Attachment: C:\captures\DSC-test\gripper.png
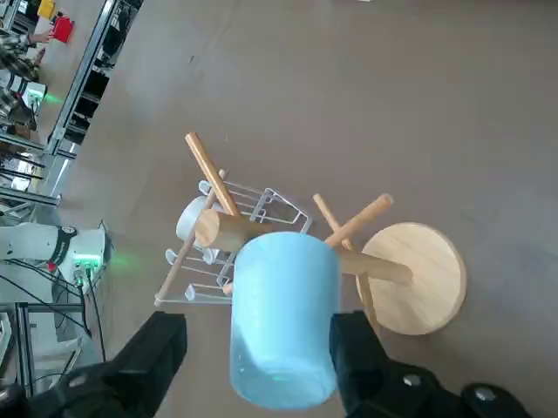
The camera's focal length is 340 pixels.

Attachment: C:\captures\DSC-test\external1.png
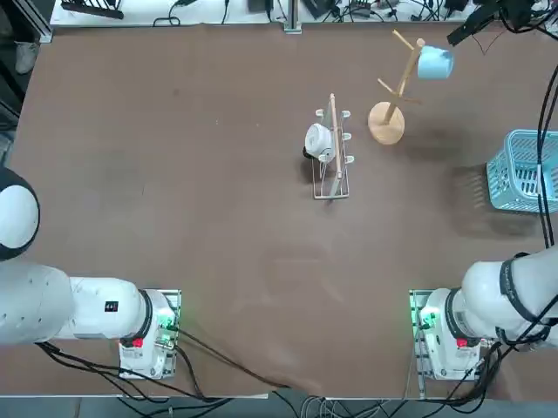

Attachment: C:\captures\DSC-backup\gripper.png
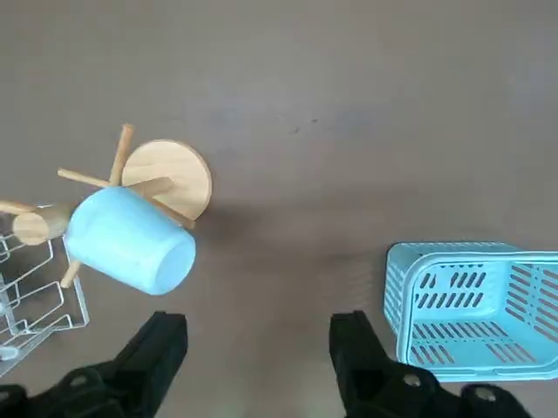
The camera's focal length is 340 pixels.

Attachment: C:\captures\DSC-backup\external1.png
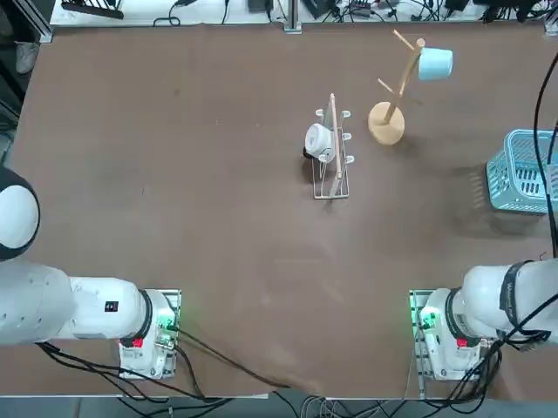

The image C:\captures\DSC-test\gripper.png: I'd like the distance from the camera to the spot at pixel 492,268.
0.400 metres
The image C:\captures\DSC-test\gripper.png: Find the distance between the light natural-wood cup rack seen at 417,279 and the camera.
0.444 metres
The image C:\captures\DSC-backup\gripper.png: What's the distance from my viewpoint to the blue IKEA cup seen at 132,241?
0.267 metres
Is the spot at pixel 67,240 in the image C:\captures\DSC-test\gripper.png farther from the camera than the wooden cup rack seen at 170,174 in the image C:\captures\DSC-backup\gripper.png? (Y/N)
Y
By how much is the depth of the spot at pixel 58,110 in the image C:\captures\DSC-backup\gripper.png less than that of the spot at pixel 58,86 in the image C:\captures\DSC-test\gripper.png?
1.767 metres
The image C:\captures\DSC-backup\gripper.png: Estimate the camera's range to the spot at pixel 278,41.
0.543 metres
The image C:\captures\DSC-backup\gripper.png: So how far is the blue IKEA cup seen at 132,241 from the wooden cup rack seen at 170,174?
0.318 metres
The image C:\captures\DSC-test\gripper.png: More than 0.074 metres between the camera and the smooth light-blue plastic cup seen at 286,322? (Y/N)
Y
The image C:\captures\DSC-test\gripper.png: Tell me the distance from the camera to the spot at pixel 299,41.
0.721 metres
